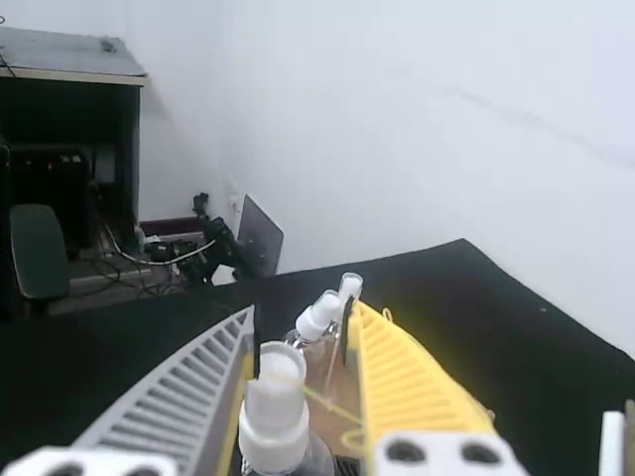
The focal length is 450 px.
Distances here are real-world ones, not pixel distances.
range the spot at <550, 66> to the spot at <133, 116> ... 69.1 inches
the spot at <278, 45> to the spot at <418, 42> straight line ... 24.9 inches
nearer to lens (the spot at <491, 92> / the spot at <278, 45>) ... the spot at <491, 92>
